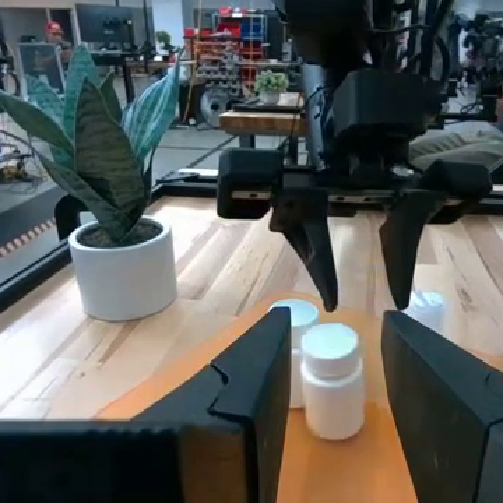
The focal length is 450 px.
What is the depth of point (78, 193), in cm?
39.4
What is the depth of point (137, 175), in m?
0.397
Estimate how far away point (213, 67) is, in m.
4.367
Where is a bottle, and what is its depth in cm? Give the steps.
Position in the image: (330, 344)
Opposite edges: (329, 325), (335, 439)
Size in pixels = sqrt((335 - 329)**2 + (439 - 325)**2) = 114 px
Real size ~ 7.6 cm
Distance = focal length * real size / size in pixels = 450 * 7.6 / 114 = 30.0 cm
